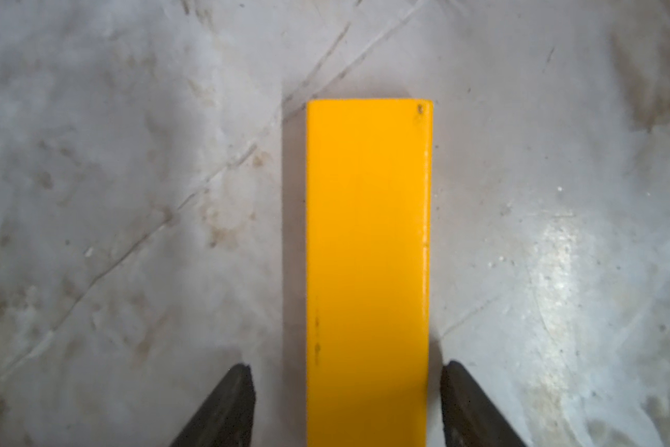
In the gripper's camera frame, the direction toward the long orange building block @ column 368, row 262 is up.
